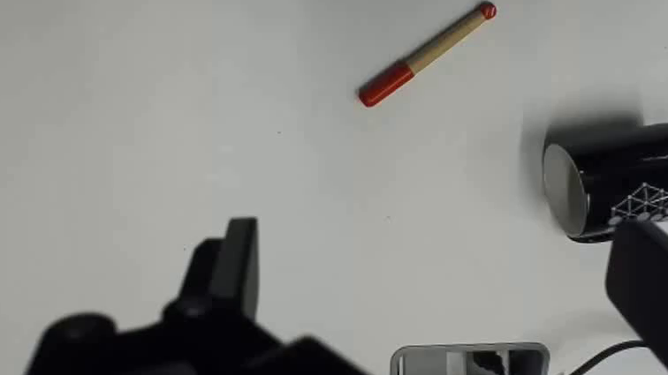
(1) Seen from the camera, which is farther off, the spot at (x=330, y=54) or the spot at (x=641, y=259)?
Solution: It would be the spot at (x=330, y=54).
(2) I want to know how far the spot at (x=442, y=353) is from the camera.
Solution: That's 656 mm.
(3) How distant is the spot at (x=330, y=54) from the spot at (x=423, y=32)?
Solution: They're about 80 mm apart.
